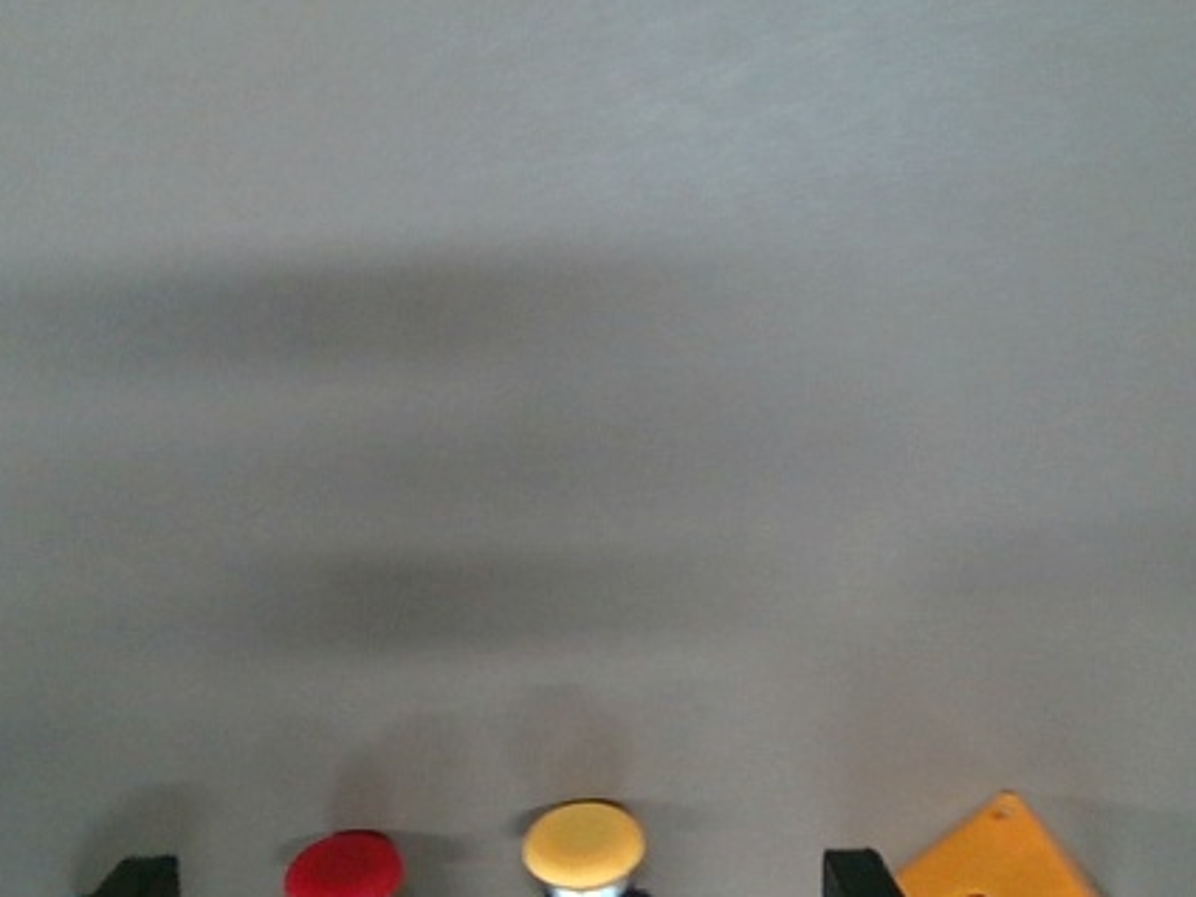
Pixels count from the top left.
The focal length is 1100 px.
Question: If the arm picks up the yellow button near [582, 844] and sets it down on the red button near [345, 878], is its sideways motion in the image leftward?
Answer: yes

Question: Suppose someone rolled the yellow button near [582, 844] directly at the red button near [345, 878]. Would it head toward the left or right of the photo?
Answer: left

